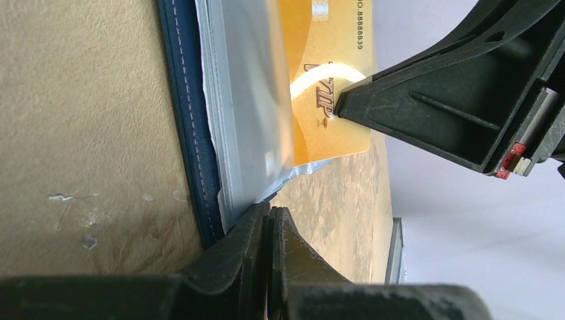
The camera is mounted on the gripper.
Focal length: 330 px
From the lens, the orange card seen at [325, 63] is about 0.16 m away.
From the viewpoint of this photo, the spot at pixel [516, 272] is 0.64 m away.
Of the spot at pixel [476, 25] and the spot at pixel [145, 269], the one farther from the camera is the spot at pixel [476, 25].
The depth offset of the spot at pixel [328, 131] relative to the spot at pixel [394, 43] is -0.31 m.
